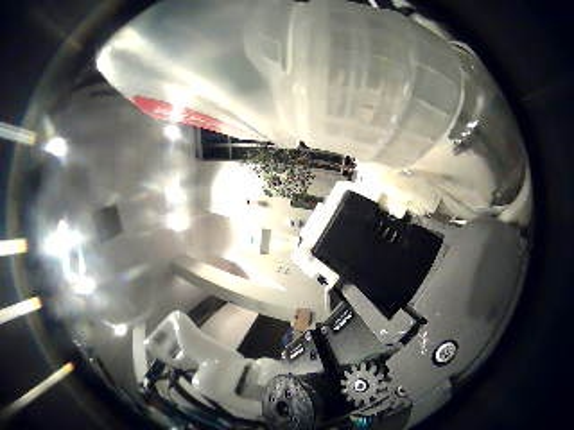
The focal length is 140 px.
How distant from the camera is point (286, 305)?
8.472 feet

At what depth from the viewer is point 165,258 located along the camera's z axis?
107.02 inches

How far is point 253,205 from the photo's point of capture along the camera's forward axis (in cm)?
336.3

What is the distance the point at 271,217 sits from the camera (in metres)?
3.360

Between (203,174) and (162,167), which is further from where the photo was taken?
(203,174)

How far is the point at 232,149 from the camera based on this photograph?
3.305 meters

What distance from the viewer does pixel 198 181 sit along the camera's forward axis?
3.527 m

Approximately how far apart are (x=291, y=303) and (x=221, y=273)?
6.366 ft

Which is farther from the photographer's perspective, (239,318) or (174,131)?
(239,318)

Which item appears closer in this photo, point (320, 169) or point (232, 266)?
point (320, 169)

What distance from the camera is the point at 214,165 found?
131.25 inches

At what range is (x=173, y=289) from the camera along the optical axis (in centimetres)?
282.3

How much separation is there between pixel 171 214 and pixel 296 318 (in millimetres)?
3681

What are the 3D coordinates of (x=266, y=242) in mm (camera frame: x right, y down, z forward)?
(-472, 862, 3631)

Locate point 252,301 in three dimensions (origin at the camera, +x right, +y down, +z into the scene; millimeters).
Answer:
(-726, 2078, 2733)

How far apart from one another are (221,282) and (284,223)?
84.53 inches

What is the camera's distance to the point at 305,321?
2.089 m

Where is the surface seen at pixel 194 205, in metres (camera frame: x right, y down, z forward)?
(-2.573, -0.162, 3.543)

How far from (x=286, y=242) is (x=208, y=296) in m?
3.734

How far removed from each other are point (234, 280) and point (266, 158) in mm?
2928

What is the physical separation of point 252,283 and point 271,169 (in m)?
2.728
